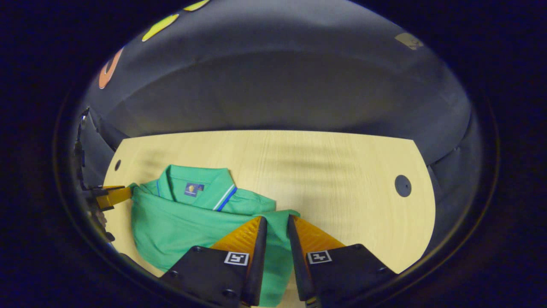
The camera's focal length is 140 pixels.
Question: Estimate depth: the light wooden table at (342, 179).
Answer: 22.0 cm.

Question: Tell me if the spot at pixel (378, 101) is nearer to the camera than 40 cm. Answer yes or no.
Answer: Yes.

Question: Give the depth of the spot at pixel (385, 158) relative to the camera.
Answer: 23.9 cm.

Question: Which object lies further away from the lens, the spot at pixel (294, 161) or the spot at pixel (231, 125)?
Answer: The spot at pixel (231, 125).

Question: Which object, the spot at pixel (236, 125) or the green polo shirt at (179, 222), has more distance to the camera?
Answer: The spot at pixel (236, 125).

